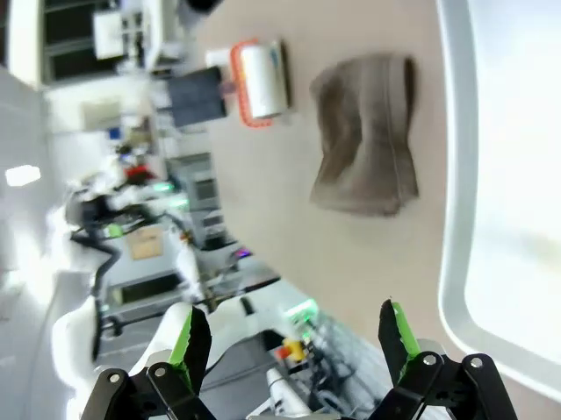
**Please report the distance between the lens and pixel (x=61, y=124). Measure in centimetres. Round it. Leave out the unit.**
425

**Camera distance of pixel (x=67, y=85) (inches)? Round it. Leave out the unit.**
163

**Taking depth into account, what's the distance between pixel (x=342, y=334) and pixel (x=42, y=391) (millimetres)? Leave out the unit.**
3032

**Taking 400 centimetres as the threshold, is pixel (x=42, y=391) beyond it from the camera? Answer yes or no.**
no

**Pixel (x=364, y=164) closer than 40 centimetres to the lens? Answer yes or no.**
yes

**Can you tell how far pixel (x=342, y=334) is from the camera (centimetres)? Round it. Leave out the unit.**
75

